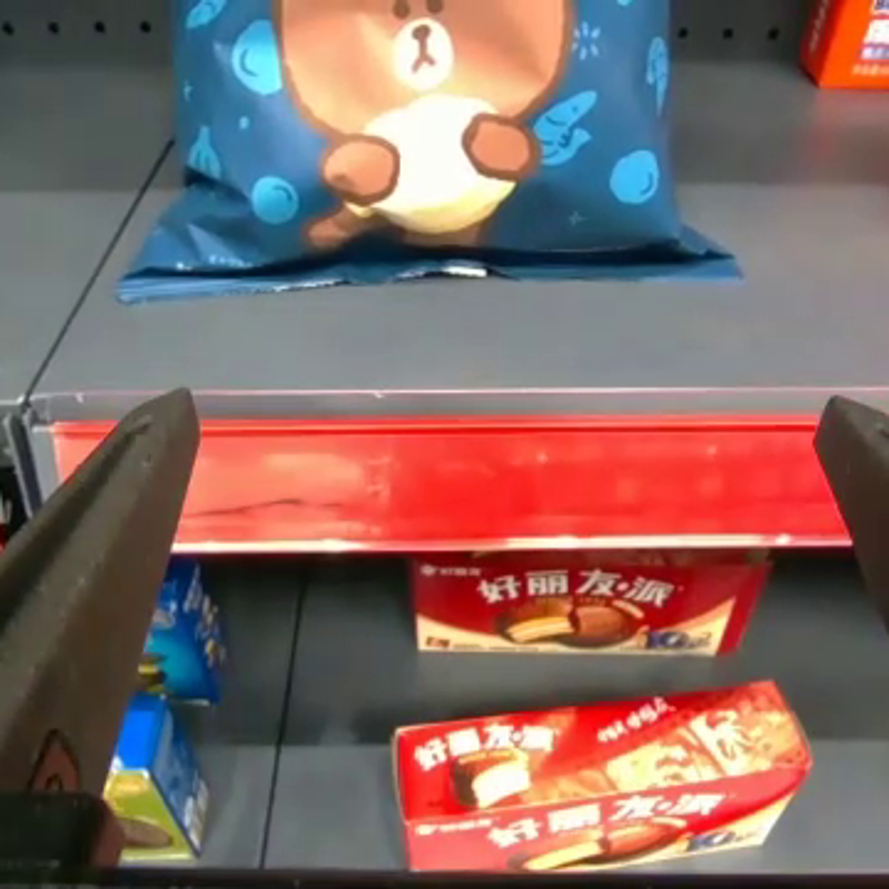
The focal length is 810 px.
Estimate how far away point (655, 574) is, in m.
0.591
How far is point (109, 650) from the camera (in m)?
0.090
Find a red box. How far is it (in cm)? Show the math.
Pixel: (608, 756)
Edge pixels: (399, 811), (811, 759)
Size in pixels = √((811 - 399)² + (811 - 759)²) = 415 px
Physical size ≈ 24.9 cm
Distance from the camera = focal length · physical size / size in pixels = 810 · 24.9 / 415 = 48.6 cm
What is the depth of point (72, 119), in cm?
39.4
